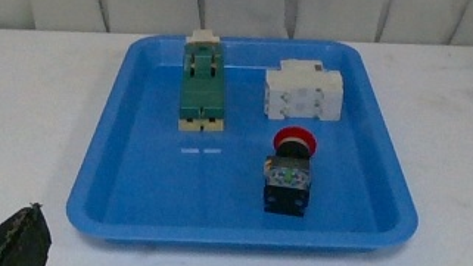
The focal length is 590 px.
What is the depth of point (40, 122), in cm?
58.7
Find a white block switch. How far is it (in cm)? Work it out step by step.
Pixel: (304, 91)
Endpoints: (265, 89), (342, 91)
Span in pixels = √((342 − 265)² + (91 − 89)²) = 77 px
Actual span ≈ 7.5 cm
Depth = focal length × actual span / span in pixels = 590 × 7.5 / 77 = 57.5 cm
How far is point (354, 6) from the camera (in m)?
0.718
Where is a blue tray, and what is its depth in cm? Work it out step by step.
Pixel: (140, 187)
Endpoints: (95, 135), (394, 149)
Span in pixels = √((394 − 95)² + (149 − 135)²) = 299 px
Actual span ≈ 25.6 cm
Depth = focal length × actual span / span in pixels = 590 × 25.6 / 299 = 50.5 cm
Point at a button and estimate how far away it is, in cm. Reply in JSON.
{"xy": [289, 169], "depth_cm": 47.4}
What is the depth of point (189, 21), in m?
0.740
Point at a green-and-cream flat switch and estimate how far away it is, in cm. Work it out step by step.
Pixel: (202, 85)
Endpoints: (181, 81), (224, 81)
Span in pixels = 224 − 181 = 43 px
Actual span ≈ 4.3 cm
Depth = focal length × actual span / span in pixels = 590 × 4.3 / 43 = 59.0 cm
